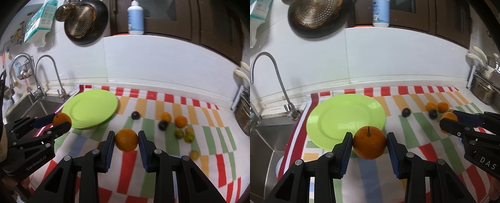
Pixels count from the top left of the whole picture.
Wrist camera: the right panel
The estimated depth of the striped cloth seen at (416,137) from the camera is 9.5 inches.
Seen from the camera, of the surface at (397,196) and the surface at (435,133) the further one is the surface at (435,133).
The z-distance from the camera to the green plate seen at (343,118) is 11.3 inches.
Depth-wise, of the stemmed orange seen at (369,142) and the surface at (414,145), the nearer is the stemmed orange seen at (369,142).
